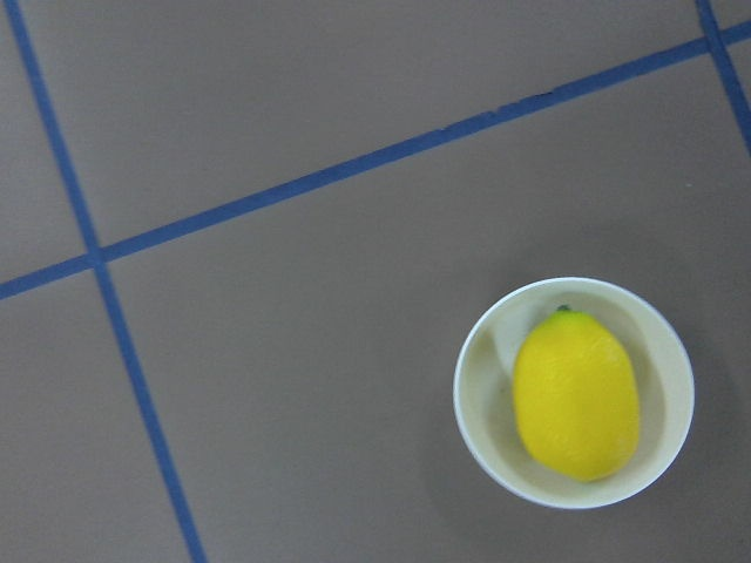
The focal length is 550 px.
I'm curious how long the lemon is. 90 mm
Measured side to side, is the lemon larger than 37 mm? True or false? true
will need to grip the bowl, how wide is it 125 mm
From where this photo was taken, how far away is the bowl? 310 mm
